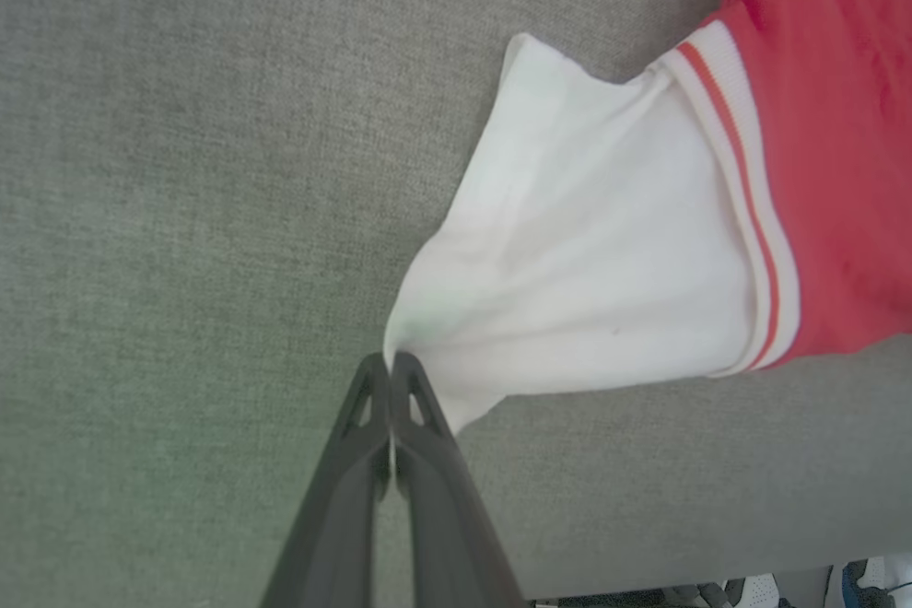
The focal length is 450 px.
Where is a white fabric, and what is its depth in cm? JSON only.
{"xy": [578, 286], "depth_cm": 11.5}
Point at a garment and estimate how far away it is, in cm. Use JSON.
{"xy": [717, 222], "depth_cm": 12.3}
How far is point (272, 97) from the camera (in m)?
0.102
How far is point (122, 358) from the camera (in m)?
0.102
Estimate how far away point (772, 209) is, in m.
0.126
